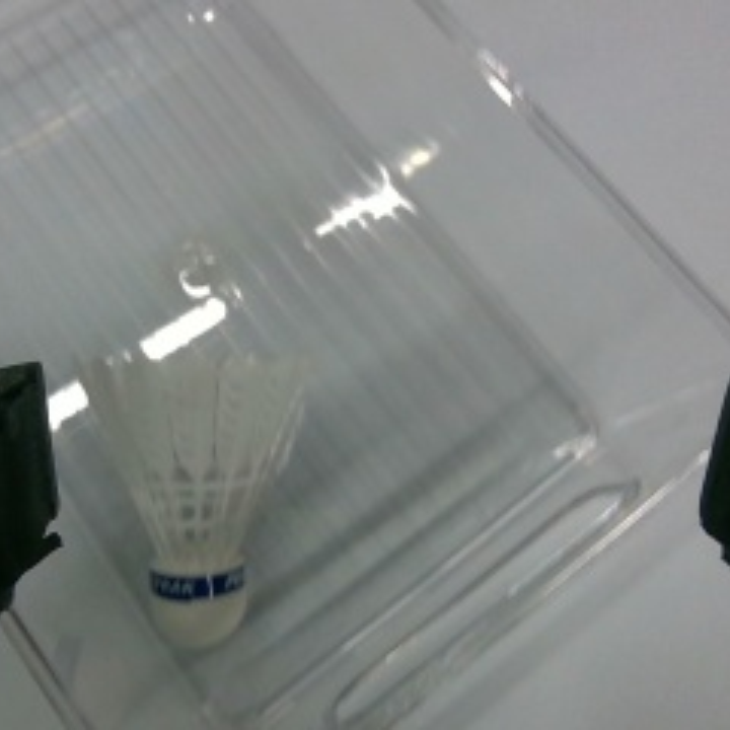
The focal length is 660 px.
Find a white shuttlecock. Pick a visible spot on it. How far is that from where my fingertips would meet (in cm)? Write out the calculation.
Where the fingertips would meet: at (372, 409), depth ≈ 11.4 cm
White shuttlecock: at (196, 415), depth ≈ 20.5 cm
Forward = object depth - fingertip depth = 20.5 - 11.4 = 9.1 cm
Right of the fingertips ≈ -4.7 cm
Down from the fingertips ≈ 0.8 cm
Straight-line distance = sqrt(forward^2 + right^2 + down^2) = sqrt(9.1^2 + (-4.7)^2 + 0.8^2) = 10.3 cm
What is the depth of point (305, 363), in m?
0.216
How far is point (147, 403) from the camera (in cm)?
20.6
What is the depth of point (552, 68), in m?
0.249
